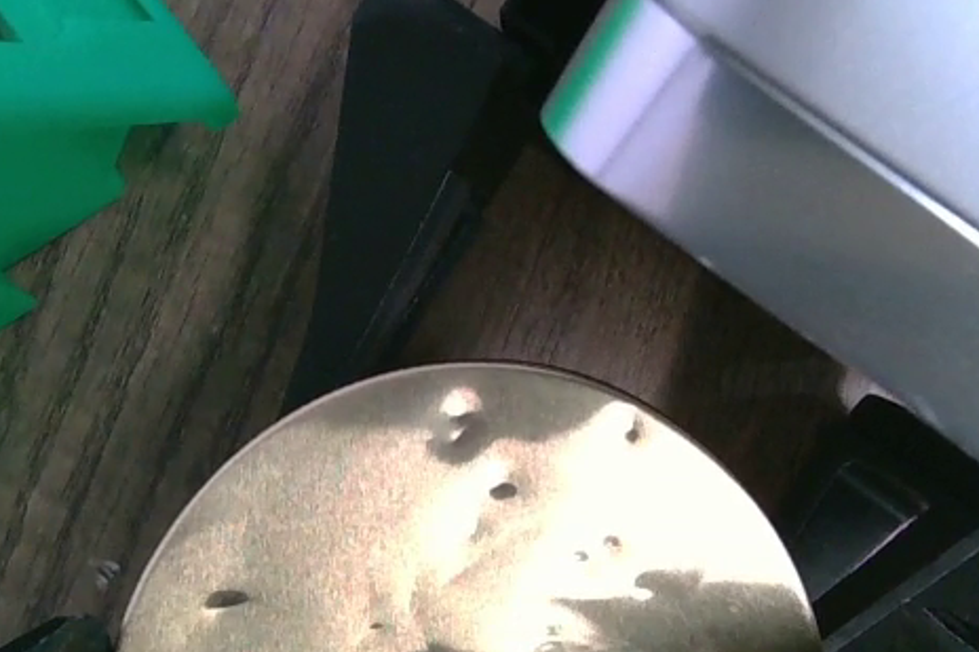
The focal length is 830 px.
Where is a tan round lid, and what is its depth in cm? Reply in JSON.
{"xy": [471, 619], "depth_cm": 9.3}
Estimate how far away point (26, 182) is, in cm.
13.1
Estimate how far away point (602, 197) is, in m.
0.17
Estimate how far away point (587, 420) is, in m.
0.10
